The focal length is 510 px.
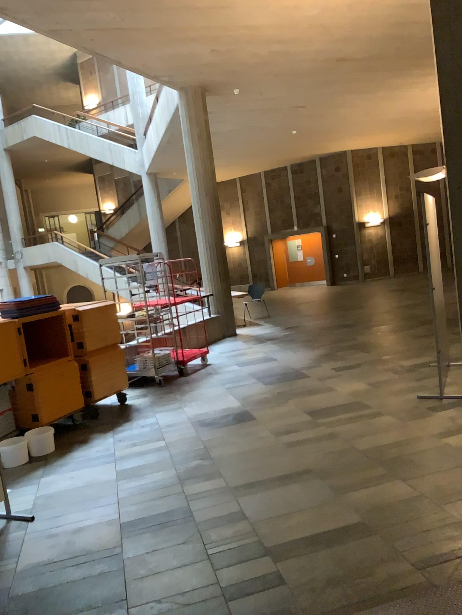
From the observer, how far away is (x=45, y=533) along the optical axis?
325 cm

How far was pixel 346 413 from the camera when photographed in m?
4.68

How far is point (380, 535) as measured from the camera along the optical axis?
275 cm

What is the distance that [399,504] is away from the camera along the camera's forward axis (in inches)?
119

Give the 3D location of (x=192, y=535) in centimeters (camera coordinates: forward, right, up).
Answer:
(301, -23, -135)

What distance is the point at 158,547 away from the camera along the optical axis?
2928mm

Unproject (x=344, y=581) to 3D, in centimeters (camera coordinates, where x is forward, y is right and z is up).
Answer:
(244, 53, -131)

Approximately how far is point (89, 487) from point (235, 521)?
133 centimetres

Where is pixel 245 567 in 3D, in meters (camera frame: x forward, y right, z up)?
(2.66, 0.07, -1.35)

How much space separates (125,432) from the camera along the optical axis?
195 inches

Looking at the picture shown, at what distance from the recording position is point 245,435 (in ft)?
14.7

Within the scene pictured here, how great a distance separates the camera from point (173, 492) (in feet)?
11.8

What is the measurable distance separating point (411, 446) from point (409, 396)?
113 centimetres

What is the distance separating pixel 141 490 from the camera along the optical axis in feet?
12.1

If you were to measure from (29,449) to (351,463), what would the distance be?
9.03 feet
